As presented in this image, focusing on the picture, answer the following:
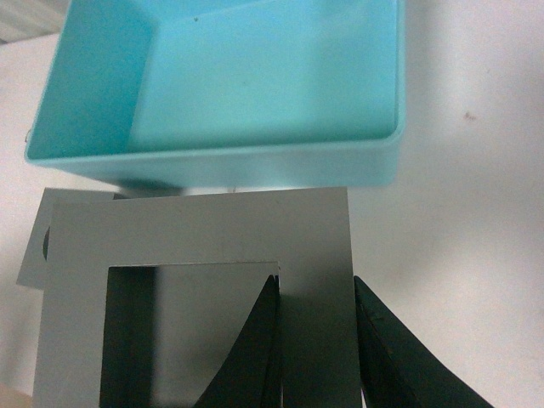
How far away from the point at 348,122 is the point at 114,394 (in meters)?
0.28

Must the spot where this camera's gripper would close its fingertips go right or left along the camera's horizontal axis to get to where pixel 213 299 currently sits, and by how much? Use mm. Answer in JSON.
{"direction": "left", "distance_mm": 26}

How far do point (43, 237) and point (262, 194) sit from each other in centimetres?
29.1

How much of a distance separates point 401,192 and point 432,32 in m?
0.15

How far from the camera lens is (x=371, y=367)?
7.6 centimetres

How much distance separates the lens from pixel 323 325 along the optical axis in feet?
0.28

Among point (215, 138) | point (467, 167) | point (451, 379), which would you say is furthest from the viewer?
point (215, 138)

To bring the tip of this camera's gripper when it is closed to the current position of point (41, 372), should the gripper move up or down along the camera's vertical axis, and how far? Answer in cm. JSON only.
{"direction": "down", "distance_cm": 2.4}

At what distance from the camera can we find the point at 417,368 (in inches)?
2.52

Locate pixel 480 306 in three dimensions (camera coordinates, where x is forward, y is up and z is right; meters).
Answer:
(0.245, -0.072, 0.152)

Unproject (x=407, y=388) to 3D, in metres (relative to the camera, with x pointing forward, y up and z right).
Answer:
(0.060, -0.032, 0.024)

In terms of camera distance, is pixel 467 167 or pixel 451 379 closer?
pixel 451 379

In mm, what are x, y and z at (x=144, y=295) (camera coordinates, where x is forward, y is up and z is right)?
(107, -28, -40)

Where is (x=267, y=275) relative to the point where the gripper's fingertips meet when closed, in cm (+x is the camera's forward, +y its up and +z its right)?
(0.0, 0.2, -0.9)

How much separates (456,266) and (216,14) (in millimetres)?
374

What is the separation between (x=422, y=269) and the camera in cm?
26.4

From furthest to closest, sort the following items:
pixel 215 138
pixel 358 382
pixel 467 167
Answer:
pixel 215 138 → pixel 467 167 → pixel 358 382

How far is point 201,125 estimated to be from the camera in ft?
1.23

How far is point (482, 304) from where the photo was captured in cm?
24.5

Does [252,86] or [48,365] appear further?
[252,86]

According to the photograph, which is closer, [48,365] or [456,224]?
[48,365]

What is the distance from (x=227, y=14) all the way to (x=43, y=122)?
236 mm

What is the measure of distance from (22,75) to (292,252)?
634 mm

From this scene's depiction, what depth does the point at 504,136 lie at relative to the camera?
267 millimetres

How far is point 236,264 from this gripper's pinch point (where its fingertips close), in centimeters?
2.0

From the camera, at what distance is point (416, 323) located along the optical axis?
0.844ft

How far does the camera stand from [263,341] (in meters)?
0.07
